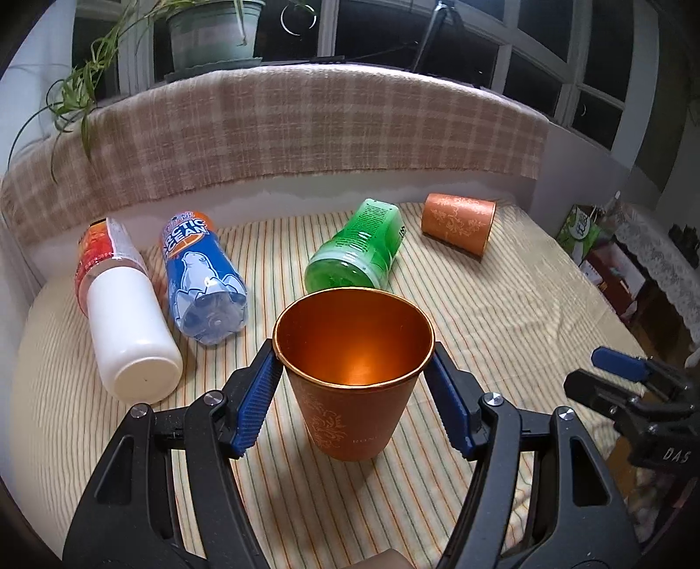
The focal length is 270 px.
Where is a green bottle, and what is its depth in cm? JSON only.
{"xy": [357, 252], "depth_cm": 20.6}
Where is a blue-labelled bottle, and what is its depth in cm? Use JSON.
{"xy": [201, 280], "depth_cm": 17.4}
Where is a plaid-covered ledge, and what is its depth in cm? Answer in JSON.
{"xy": [306, 127], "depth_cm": 26.8}
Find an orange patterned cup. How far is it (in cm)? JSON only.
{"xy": [352, 416], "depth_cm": 10.0}
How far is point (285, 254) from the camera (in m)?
0.30
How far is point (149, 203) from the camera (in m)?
0.26
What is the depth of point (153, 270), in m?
0.26
